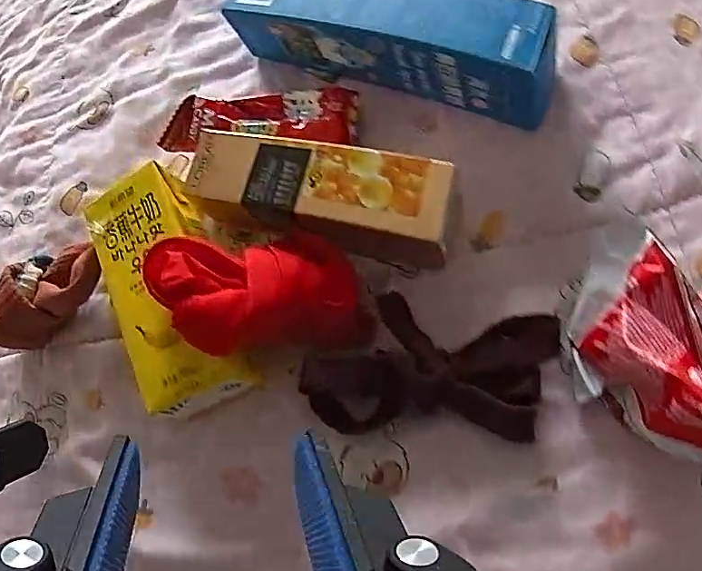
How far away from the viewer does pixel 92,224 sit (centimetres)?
26.4 centimetres.
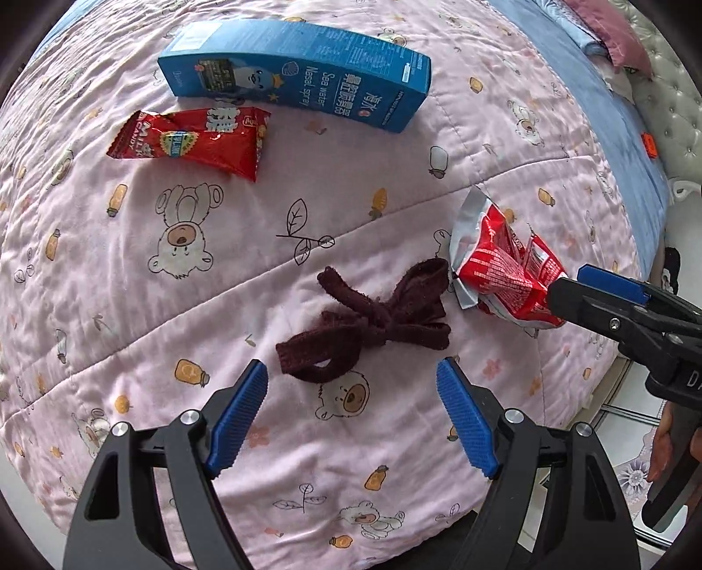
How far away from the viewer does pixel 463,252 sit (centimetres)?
16.3 centimetres.
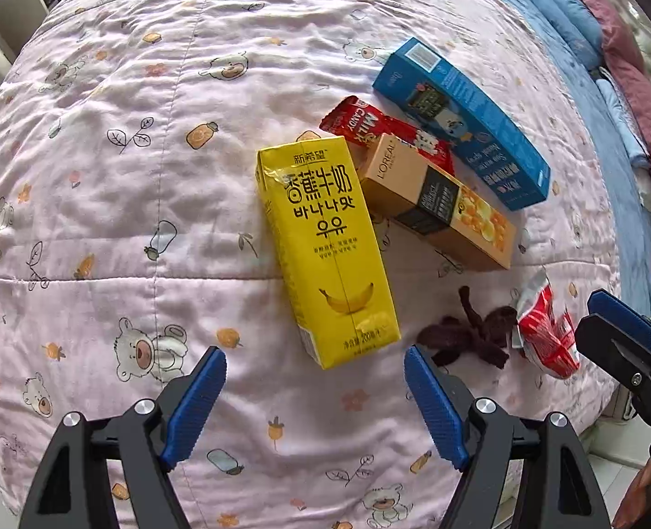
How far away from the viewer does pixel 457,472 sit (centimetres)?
19.4 centimetres.
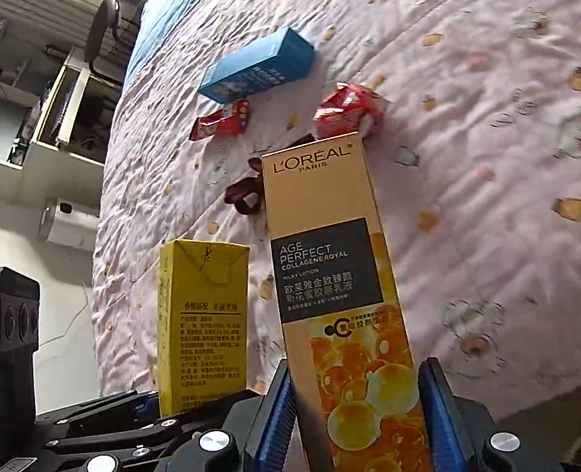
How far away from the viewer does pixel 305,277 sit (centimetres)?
11.4 centimetres.
